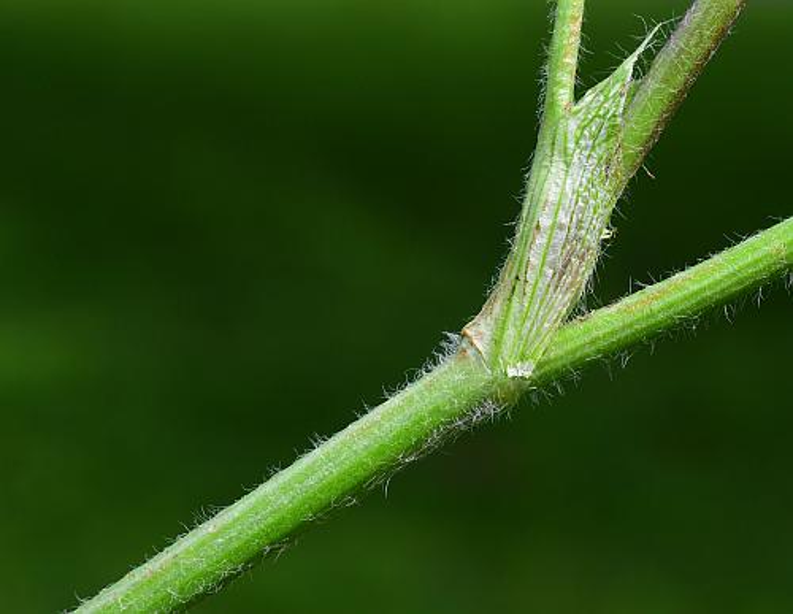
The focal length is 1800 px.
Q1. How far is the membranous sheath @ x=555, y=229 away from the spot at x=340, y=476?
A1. Just about 12 mm.

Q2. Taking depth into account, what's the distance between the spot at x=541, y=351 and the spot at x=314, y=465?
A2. It comes to 10 mm.

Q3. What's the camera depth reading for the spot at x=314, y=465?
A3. Approximately 67 mm.

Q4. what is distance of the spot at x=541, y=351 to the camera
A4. About 68 mm.

